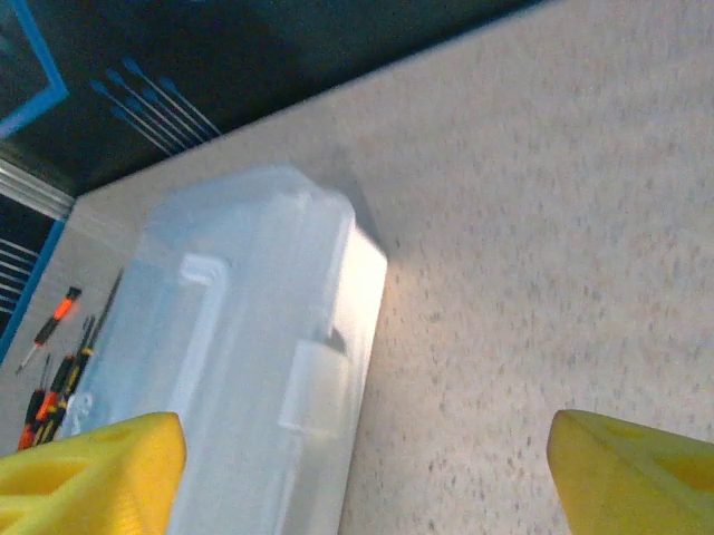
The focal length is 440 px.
Of pixel (162, 118) and pixel (307, 289), the one in front from the camera's view is pixel (307, 289).
The camera is separated from pixel (384, 88) by 44.4 centimetres.
The distance of pixel (330, 401) from pixel (89, 98) is about 56.2 centimetres.
Relative to pixel (640, 467), pixel (592, 400) is further back by 17.0 centimetres.
